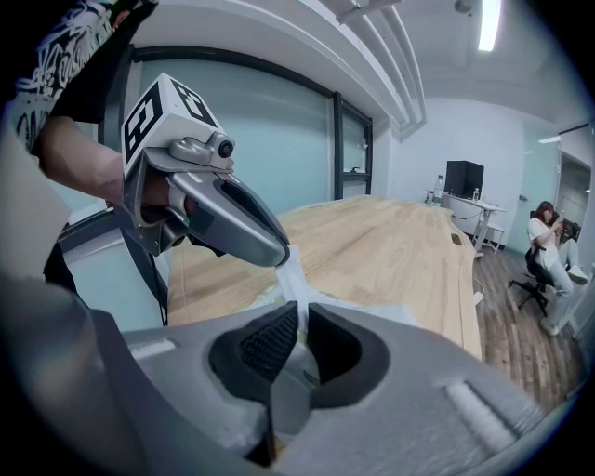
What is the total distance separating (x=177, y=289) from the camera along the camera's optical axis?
0.725 feet

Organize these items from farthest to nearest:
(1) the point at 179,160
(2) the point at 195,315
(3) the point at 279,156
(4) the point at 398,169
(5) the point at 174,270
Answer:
(4) the point at 398,169
(3) the point at 279,156
(5) the point at 174,270
(2) the point at 195,315
(1) the point at 179,160

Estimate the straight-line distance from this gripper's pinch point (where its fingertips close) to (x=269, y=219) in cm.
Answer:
7.3

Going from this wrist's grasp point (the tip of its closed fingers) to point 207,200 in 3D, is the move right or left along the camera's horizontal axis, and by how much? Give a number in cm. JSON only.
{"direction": "left", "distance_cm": 5.4}

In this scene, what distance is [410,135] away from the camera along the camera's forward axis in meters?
1.933

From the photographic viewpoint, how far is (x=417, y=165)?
6.691 ft

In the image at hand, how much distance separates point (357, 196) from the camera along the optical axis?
1.097 m

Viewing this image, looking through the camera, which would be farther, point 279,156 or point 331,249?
point 279,156

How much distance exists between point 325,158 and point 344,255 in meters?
1.326

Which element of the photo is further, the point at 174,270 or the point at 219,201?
the point at 174,270

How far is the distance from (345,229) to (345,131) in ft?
5.236

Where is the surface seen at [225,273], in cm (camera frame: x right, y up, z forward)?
(-15.9, -8.2, 27.3)

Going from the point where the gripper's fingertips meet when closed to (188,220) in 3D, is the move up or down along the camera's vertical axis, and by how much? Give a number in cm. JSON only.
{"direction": "up", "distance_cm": 6.4}

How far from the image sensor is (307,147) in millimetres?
1134

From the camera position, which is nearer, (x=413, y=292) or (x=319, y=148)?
(x=413, y=292)

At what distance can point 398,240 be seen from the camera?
1.206ft

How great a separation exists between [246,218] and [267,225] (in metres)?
0.026

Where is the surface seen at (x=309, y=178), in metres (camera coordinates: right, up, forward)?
(0.083, 0.531, 1.257)

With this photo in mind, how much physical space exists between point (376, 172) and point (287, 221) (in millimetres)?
2005

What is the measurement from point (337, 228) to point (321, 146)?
3.751 feet

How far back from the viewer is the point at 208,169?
10.8 centimetres

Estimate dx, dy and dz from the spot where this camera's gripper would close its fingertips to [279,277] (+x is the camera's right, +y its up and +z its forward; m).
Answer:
(-0.012, 0.015, 0.016)

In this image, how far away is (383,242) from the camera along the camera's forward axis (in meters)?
0.361

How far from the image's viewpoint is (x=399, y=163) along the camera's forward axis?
89.60 inches

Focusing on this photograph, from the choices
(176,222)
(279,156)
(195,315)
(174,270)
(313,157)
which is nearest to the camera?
(176,222)

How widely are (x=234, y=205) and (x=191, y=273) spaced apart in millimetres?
284

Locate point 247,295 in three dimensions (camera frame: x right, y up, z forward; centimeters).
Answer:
(-8.9, -10.2, 22.0)
